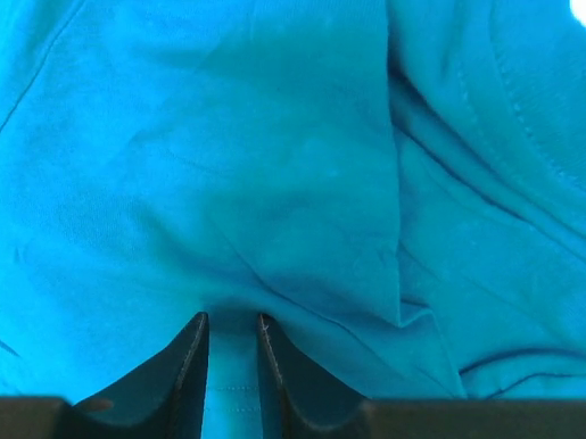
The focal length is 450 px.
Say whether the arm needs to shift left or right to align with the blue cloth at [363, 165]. Right
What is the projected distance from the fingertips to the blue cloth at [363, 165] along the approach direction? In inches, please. Approximately 0.9 inches
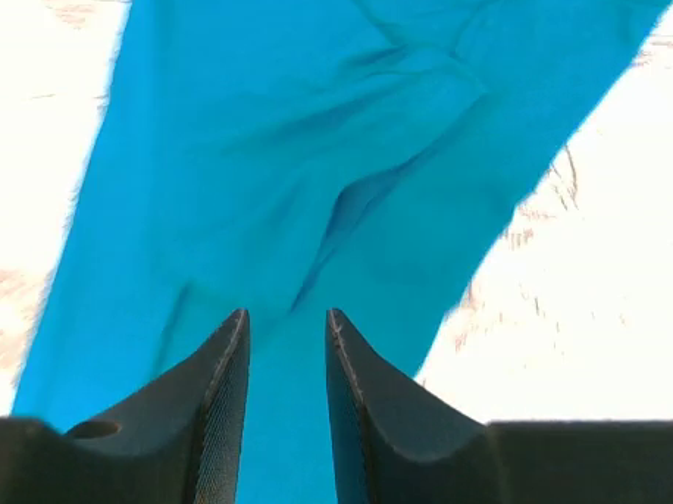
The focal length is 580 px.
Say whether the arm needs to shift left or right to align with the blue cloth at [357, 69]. Right
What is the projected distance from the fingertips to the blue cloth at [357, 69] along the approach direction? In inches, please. Approximately 7.1 inches
